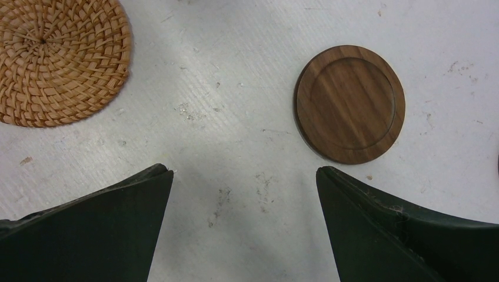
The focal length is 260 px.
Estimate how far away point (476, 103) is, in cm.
21.6
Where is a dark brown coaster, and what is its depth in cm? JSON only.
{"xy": [351, 101], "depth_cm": 19.0}
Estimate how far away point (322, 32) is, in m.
0.194
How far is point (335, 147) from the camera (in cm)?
18.6
